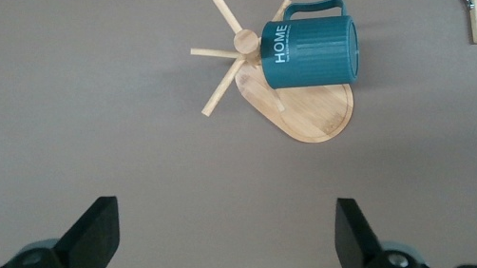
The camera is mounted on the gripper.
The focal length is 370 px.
> How far forward until the jaws are level with the cup @ <312, 52>? Use a full sentence.
For the fingertips to be even with the cup @ <312, 52>, the arm must advance 9.3 inches.
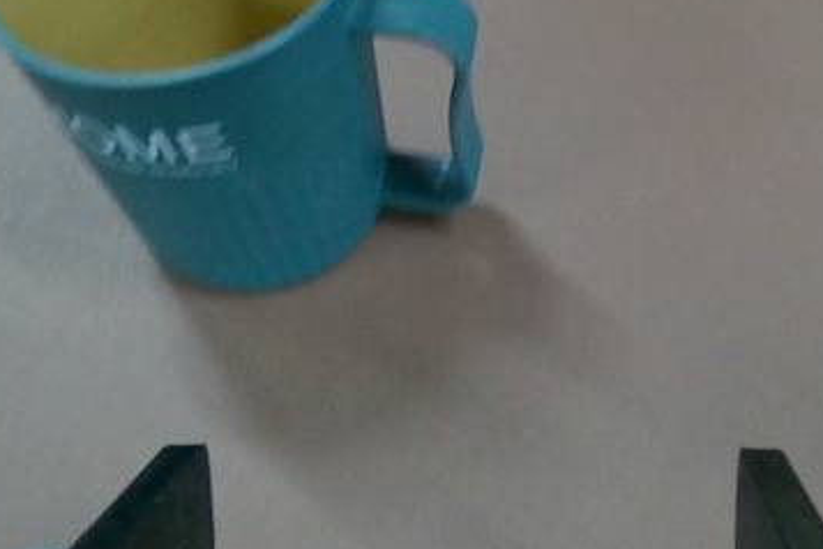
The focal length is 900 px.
> How far forward until the jaws are level with the cup @ <201, 84>? Use a full sentence.
For the fingertips to be even with the cup @ <201, 84>, the arm must advance 0.8 inches.
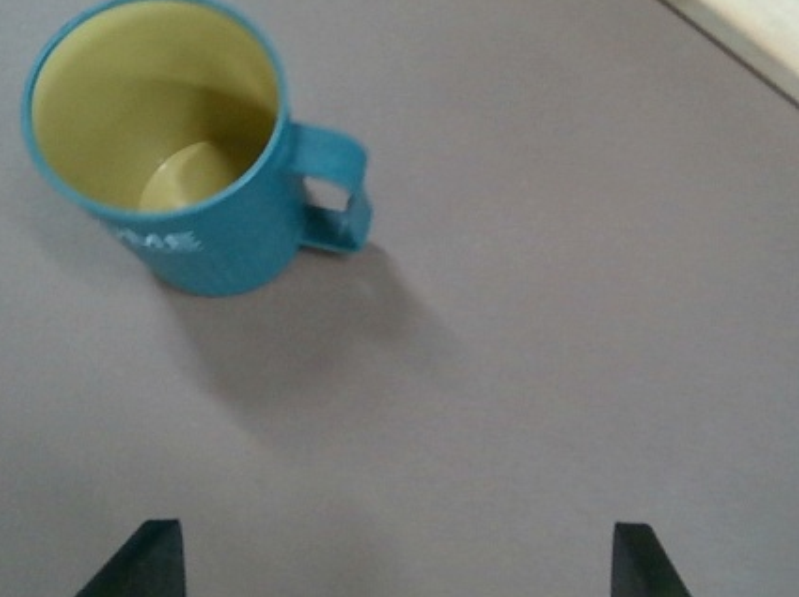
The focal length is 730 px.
> How far forward until the jaws are level with the cup @ <175, 139>? Use a full sentence.
For the fingertips to be even with the cup @ <175, 139>, the arm must advance 6.4 inches.
